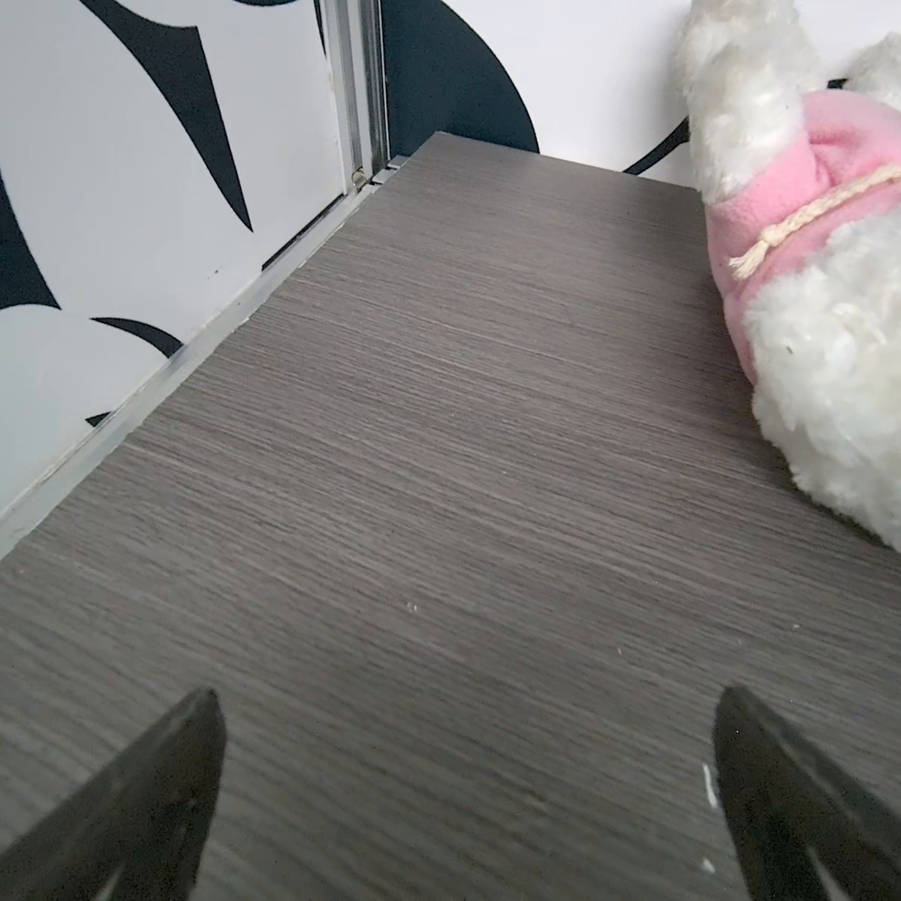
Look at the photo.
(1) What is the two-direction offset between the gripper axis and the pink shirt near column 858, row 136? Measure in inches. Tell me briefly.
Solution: Move 6 inches to the right and 4 inches up.
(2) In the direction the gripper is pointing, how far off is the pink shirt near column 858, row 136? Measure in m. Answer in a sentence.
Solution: Projected onto the approach axis, the distance from the fingertips to the pink shirt near column 858, row 136 comes to 0.17 metres.
